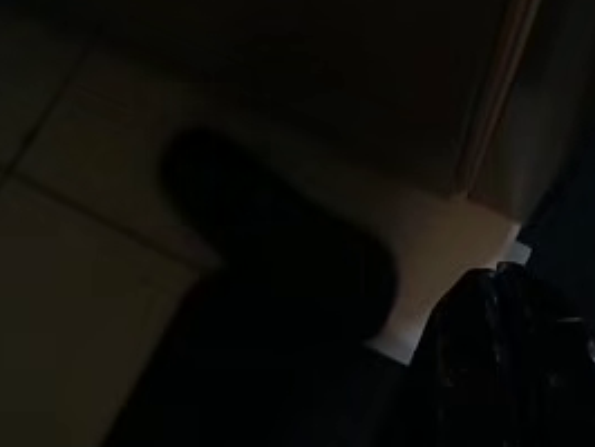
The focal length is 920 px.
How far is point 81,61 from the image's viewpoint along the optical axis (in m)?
0.709

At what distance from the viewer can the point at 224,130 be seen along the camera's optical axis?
67.3 centimetres

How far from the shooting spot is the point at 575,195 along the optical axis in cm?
61.4

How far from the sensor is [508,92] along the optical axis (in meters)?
0.396

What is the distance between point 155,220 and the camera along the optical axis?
2.208 feet

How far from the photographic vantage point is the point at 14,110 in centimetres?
70.8

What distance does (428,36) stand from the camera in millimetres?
380

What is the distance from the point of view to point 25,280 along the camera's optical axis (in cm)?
67.6

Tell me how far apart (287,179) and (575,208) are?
0.679 ft

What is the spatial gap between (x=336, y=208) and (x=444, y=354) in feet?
1.840

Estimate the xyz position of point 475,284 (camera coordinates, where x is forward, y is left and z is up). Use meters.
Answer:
(0.101, -0.020, -0.007)

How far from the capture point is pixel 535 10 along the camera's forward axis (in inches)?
12.58

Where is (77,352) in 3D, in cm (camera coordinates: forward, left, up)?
(65.7, 15.1, -8.9)

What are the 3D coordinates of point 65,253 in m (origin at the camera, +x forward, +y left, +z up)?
(0.677, 0.164, -0.021)
